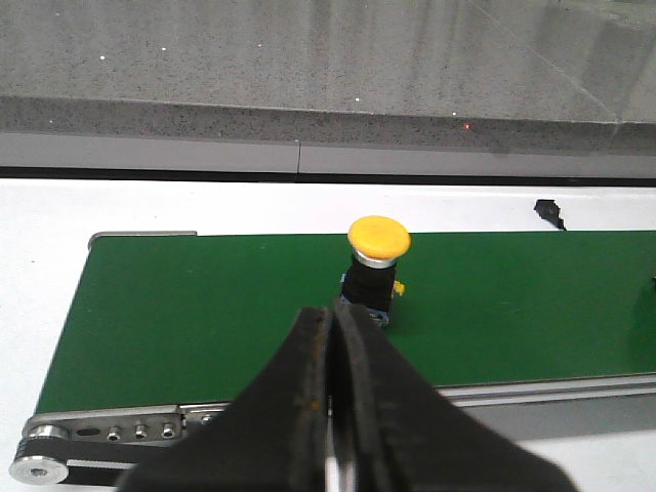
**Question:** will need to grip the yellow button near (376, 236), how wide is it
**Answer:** 3.7 cm

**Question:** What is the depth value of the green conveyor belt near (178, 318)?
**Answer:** 33.5 cm

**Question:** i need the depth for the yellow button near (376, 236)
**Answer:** 31.1 cm

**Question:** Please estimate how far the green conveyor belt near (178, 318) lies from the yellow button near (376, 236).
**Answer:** 14.2 cm

